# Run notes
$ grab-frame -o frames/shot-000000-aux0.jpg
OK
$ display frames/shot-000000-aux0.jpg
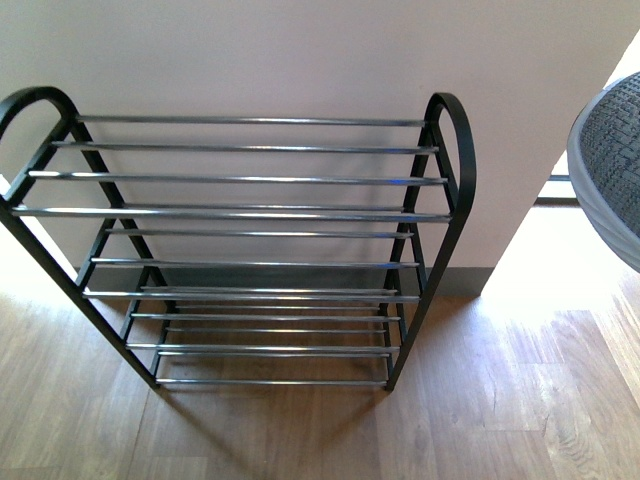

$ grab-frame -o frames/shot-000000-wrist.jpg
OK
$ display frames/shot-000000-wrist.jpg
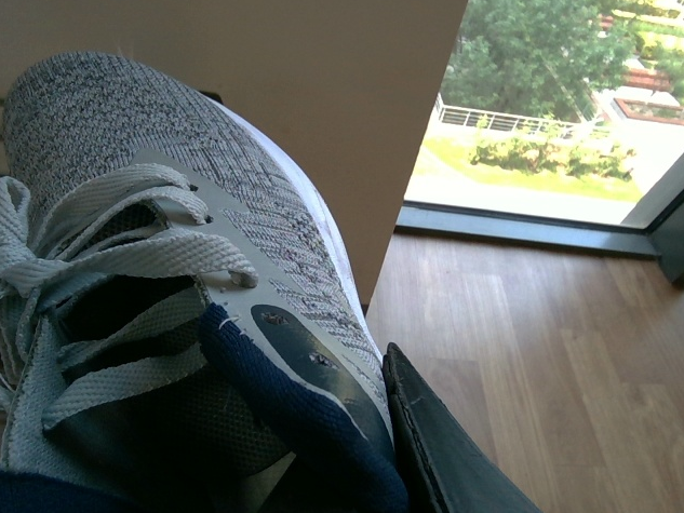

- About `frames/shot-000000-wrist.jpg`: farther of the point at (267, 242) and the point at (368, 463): the point at (267, 242)
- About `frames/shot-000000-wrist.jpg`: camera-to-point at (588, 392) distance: 86.1 cm
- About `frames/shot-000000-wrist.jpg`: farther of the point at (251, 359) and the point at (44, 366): the point at (44, 366)
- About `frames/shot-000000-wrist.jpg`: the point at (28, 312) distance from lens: 9.0 cm
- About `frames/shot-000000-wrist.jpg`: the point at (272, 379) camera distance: 6.3 cm
